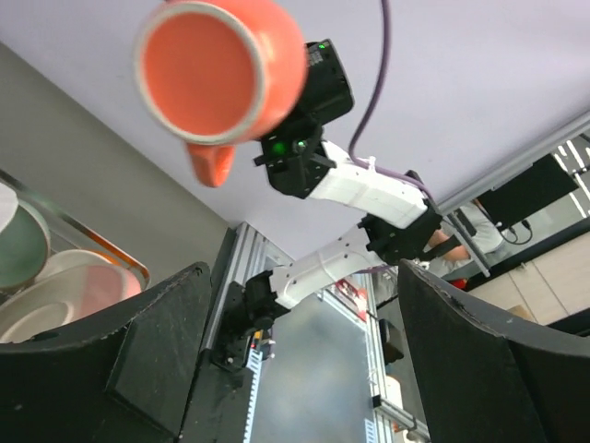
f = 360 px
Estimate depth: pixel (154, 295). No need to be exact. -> About 4 in.
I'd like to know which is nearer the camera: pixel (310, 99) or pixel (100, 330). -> Pixel (100, 330) is the nearer one.
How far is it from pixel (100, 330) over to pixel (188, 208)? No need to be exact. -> About 31 in apart.
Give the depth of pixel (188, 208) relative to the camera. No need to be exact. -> Around 33 in.
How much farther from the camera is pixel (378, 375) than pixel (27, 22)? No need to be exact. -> 12 in behind.
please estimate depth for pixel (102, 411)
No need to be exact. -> Roughly 3 in.
